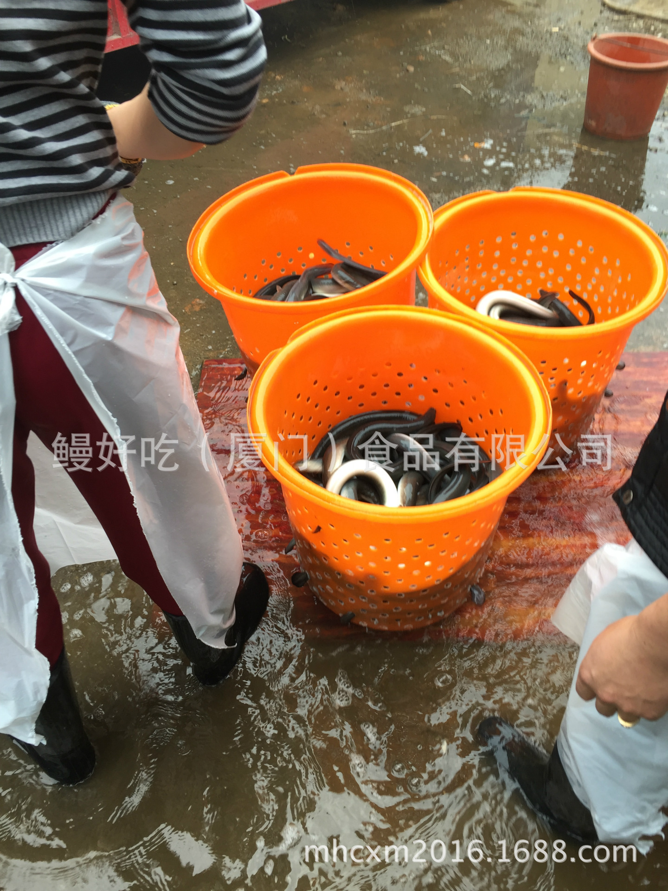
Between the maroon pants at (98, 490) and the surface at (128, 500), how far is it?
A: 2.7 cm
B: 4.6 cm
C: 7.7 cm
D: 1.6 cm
B
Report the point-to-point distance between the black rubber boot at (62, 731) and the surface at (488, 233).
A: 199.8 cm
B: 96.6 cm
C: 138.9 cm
C
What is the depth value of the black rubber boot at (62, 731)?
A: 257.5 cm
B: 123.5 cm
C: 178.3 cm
B
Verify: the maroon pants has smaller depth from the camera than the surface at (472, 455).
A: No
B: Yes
B
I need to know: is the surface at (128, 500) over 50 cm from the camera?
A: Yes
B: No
A
